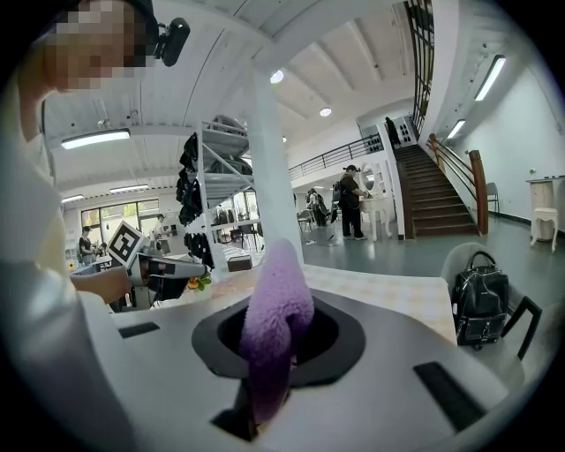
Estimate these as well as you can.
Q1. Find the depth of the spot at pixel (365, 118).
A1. roughly 4.18 m

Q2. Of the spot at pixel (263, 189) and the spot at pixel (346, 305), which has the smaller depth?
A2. the spot at pixel (346, 305)

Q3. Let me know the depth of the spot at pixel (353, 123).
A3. roughly 4.60 m

